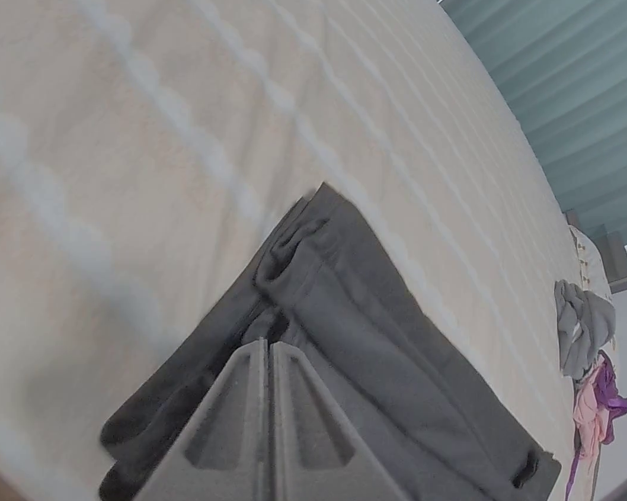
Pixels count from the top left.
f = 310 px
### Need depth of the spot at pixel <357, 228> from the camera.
About 17.6 cm.

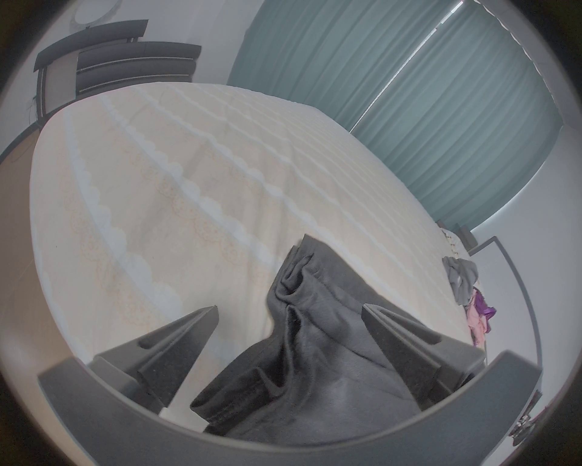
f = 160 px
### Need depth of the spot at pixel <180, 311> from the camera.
About 8.0 cm.

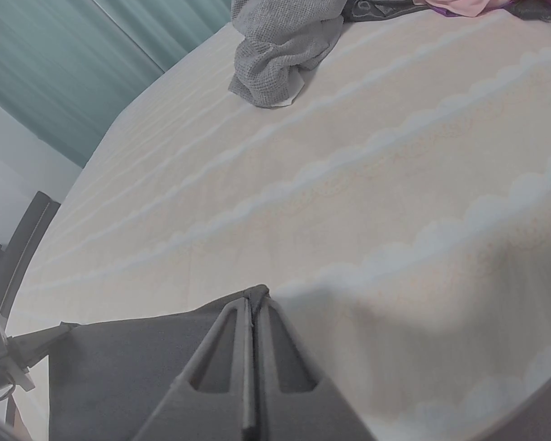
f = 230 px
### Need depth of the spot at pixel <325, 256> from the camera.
About 13.6 cm.

